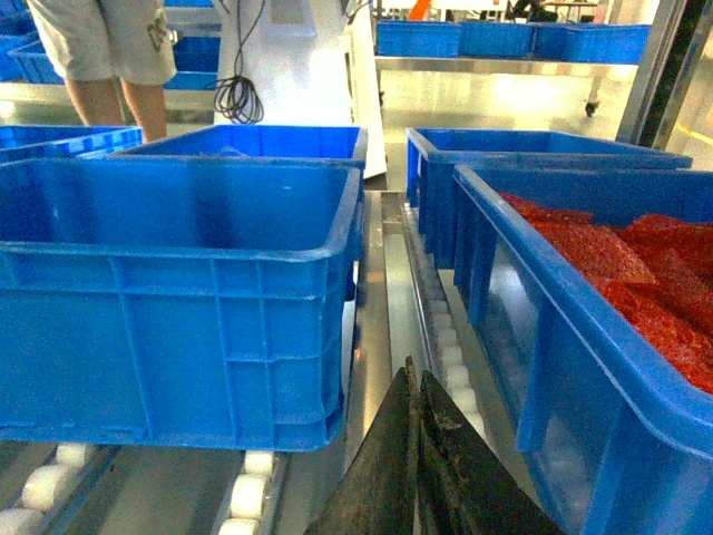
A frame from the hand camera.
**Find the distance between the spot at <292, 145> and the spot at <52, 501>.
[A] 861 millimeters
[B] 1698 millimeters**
A

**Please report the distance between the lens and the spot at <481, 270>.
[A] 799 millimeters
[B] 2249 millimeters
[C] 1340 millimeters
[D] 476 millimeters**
D

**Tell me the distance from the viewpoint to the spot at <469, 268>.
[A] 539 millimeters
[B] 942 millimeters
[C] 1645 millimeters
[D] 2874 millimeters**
A

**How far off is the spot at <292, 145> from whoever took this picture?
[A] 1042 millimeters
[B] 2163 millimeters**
A

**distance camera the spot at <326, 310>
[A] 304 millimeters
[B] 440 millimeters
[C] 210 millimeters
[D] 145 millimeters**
A

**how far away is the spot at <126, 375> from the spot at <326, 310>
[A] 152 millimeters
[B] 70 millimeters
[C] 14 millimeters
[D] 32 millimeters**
A

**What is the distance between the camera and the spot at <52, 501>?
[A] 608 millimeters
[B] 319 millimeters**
B

